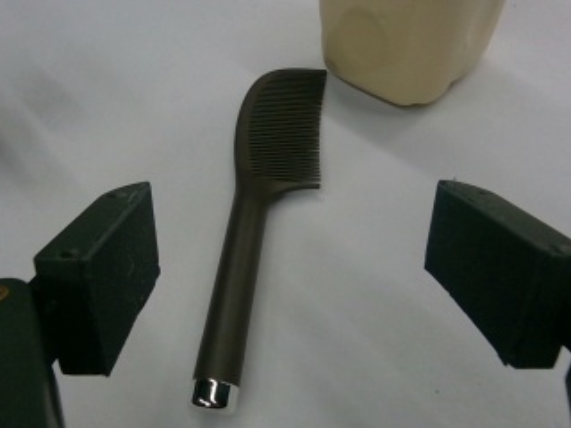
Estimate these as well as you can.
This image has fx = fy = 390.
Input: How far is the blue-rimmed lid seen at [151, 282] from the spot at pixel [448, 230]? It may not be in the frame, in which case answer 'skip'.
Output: skip
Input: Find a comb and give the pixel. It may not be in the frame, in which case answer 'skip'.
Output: [257, 222]
